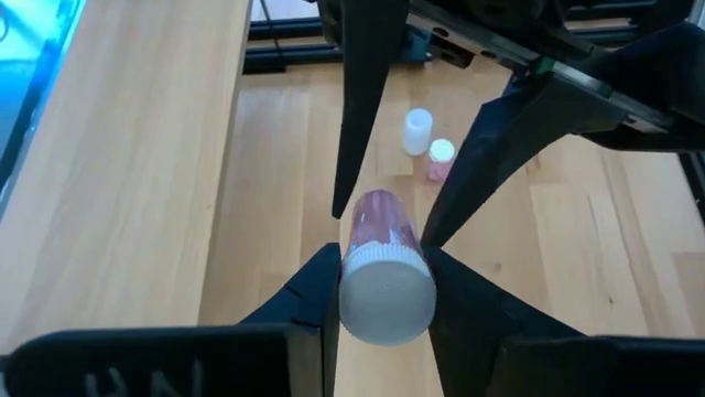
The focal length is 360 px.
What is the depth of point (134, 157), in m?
0.329
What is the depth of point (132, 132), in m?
0.339
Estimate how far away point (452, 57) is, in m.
0.154
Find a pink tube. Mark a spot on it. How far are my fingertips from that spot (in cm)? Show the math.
Where the fingertips would meet: at (388, 264), depth ~ 11.0 cm
Pink tube: at (380, 226), depth ~ 10.7 cm
Forward = object depth - fingertip depth = 10.7 - 11.0 = -0.3 cm
Right of the fingertips ~ -0.3 cm
Down from the fingertips ~ -1.2 cm
Distance = sqrt(forward**2 + right**2 + down**2) = sqrt((-0.3)**2 + (-0.3)**2 + (-1.2)**2) = 1.3 cm
